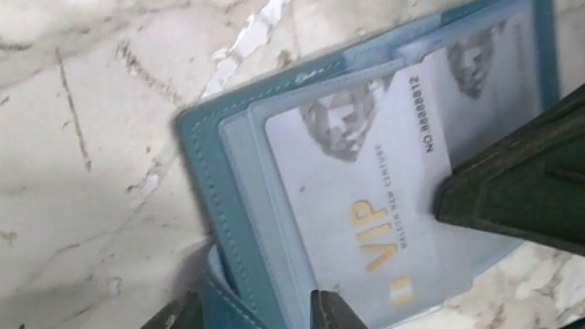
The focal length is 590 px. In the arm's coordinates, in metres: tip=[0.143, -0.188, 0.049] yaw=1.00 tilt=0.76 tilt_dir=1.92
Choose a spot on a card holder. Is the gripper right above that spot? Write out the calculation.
Card holder: at (259, 282)
Spot straight below the gripper: (197, 256)
Error right in the image ≈ 0.019 m
Error up in the image ≈ -0.011 m
Image right, in the arm's axes = (cos(yaw), sin(yaw)) = (cos(1.00), sin(1.00)) = (0.540, 0.841)
Image up, in the arm's axes = (-sin(yaw), cos(yaw)) = (-0.841, 0.540)
Move = error right × image right + error up × image up = 0.019 × (0.540, 0.841) + (-0.011) × (-0.841, 0.540) = (0.020, 0.010) m
Goal = tip + move = (0.143, -0.188) + (0.020, 0.010) = (0.163, -0.178) m
Distance to move = √(0.020² + 0.010²) = 0.022 m
Lined up (within 0.02 m)? 0.022 ≥ 0.02, so no
